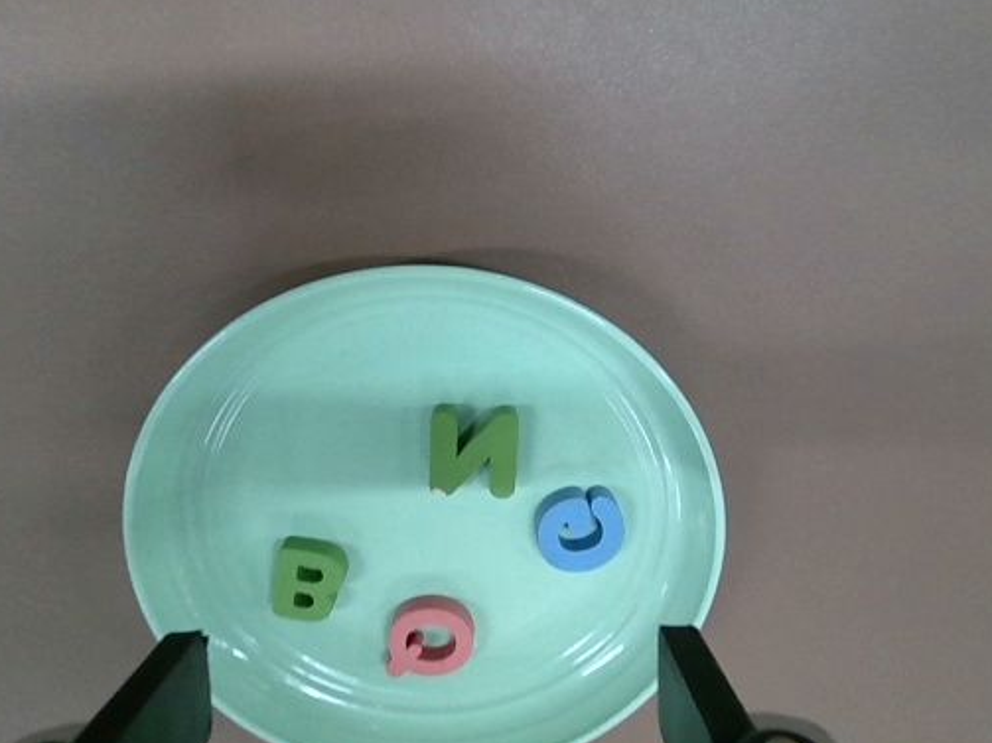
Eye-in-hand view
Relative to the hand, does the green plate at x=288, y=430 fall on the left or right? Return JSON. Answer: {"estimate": "left"}
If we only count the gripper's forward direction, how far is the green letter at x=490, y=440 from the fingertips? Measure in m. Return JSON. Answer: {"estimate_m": 0.095}
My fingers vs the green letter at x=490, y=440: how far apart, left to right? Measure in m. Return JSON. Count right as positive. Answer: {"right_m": 0.014}
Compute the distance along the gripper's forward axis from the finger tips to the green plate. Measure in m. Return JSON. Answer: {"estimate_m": 0.102}
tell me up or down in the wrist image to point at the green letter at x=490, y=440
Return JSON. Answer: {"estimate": "up"}
